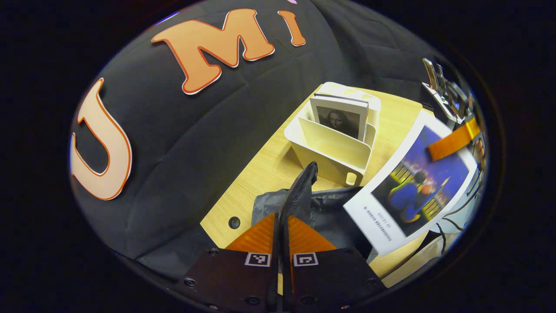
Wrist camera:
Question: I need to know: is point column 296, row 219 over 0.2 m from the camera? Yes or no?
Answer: No

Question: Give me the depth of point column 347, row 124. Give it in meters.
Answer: About 0.344 m

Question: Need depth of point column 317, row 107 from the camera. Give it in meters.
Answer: About 0.371 m

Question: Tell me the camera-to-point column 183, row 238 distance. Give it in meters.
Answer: About 0.425 m

